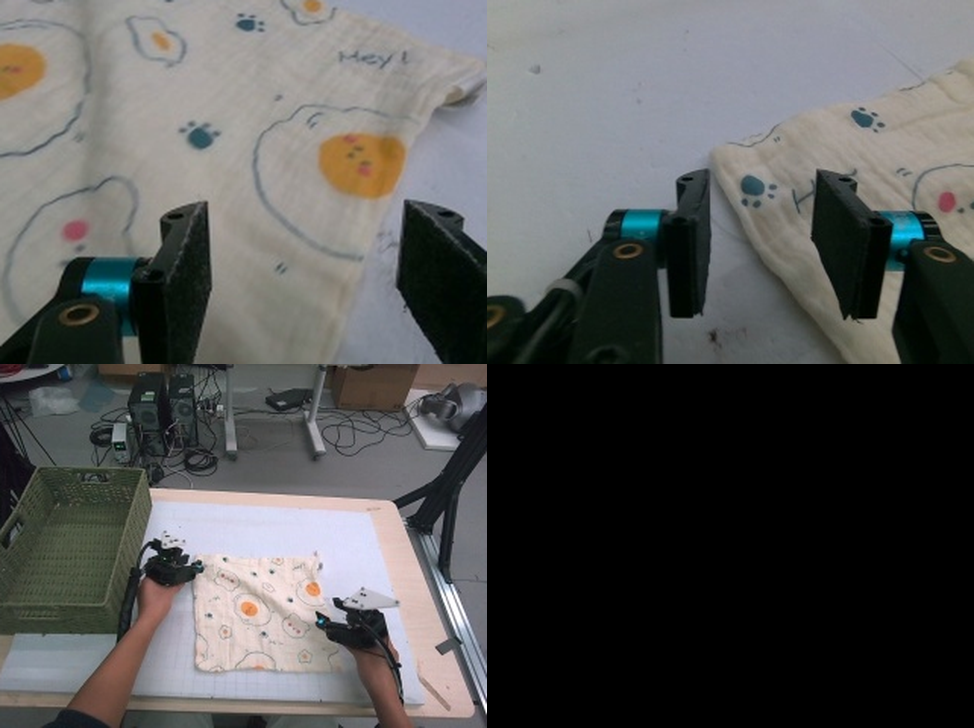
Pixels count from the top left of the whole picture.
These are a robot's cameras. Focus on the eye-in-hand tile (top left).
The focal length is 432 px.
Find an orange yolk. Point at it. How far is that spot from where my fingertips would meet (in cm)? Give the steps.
Where the fingertips would meet: at (294, 244), depth ~ 11.2 cm
Orange yolk: at (361, 163), depth ~ 17.3 cm
Ahead = object depth - fingertip depth = 17.3 - 11.2 = 6.1 cm
Right of the fingertips ~ 3.2 cm
Down from the fingertips ~ -2.9 cm
Straight-line distance = sqrt(ahead**2 + right**2 + down**2) = sqrt(6.1**2 + 3.2**2 + (-2.9)**2) = 7.5 cm
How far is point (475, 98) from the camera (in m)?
0.20
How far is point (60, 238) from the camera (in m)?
0.14
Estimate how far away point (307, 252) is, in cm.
14.8
